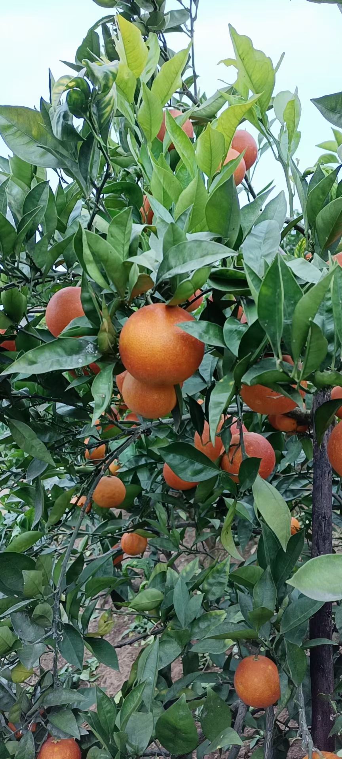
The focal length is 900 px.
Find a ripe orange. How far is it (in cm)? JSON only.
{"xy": [160, 345], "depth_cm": 80.4}
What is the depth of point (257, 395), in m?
0.889
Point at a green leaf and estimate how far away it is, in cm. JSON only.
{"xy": [272, 305], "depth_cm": 75.7}
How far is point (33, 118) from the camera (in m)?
0.925
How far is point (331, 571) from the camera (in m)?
0.731
